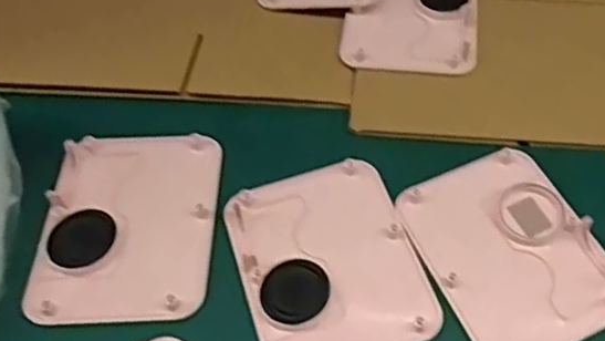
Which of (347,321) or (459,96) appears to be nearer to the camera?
(347,321)

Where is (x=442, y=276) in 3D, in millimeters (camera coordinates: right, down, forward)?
(80, 60, 390)

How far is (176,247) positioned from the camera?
1.376 feet

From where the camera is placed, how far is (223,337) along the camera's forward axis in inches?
15.18

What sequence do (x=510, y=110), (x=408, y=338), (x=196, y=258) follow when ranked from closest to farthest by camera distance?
(x=408, y=338), (x=196, y=258), (x=510, y=110)

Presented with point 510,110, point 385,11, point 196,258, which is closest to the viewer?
point 196,258

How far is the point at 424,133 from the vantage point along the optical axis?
1.499 ft

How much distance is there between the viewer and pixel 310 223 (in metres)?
0.420

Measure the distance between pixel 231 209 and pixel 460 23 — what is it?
0.723 ft

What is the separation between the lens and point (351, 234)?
412mm

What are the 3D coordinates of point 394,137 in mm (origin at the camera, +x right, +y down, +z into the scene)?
(61, -22, 456)

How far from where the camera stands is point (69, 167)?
0.457m

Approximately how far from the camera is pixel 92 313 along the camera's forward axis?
15.75 inches

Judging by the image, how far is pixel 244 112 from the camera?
481mm

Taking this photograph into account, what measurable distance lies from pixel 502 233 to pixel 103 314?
229 mm

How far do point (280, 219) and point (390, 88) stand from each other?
0.415 feet

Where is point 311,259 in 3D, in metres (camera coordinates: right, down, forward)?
(0.006, 0.051, 0.405)

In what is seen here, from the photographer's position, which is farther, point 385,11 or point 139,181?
point 385,11

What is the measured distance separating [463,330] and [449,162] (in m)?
0.115

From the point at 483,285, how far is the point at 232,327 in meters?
0.140

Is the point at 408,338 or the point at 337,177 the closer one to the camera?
the point at 408,338

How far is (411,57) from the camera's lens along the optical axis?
49.1 cm

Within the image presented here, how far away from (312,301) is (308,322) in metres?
0.012
